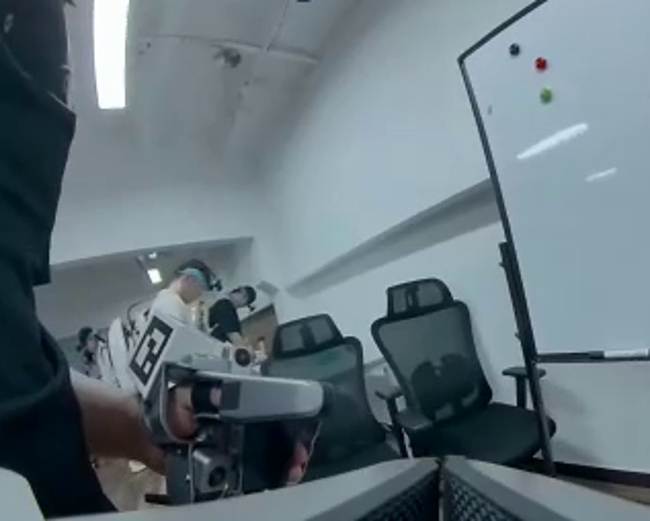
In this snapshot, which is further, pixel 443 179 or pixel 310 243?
pixel 310 243

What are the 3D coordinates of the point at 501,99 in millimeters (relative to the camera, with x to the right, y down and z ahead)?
(411, -435, 677)

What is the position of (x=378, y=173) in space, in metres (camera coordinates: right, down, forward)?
(0.291, -0.516, 1.825)

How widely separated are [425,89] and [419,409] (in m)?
1.55

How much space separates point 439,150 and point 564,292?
1033mm

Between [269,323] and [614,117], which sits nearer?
[614,117]

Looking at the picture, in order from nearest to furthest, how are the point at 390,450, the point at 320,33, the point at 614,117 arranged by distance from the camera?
the point at 614,117 < the point at 390,450 < the point at 320,33

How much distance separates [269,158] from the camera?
11.044ft

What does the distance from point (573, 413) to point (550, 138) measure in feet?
3.69

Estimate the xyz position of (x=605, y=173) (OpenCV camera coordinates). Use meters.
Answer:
(0.547, -0.211, 0.458)

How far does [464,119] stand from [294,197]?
1.85m

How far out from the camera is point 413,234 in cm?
169.4

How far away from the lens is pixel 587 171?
19.49 inches

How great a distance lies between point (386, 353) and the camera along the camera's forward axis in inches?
52.14

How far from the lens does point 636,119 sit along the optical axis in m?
0.39

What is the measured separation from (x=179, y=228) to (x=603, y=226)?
3.38 metres

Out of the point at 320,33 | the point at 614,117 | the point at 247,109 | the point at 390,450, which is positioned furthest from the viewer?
the point at 247,109

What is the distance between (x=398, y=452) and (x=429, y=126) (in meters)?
1.52

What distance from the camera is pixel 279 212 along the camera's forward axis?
10.523ft

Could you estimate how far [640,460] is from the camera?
61.7 cm

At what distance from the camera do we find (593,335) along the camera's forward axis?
490 millimetres

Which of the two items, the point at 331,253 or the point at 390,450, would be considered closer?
the point at 390,450

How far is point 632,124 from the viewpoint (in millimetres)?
396
